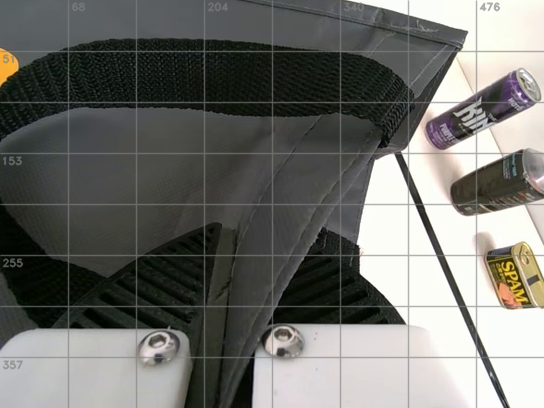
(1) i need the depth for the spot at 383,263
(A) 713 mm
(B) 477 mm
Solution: B
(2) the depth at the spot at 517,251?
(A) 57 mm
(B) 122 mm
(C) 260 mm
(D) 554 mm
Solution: D
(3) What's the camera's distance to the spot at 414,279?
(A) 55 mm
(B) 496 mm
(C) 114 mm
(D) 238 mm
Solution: B
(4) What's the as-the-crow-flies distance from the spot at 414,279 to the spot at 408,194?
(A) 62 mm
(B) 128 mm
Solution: B
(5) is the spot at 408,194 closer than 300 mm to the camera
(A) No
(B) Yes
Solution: A
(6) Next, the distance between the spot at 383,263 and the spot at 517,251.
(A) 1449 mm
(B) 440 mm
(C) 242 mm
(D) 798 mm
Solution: C
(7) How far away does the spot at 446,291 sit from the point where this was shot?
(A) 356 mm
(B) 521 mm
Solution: B
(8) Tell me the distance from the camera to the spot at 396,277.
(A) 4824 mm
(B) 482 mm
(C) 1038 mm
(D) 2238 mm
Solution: B
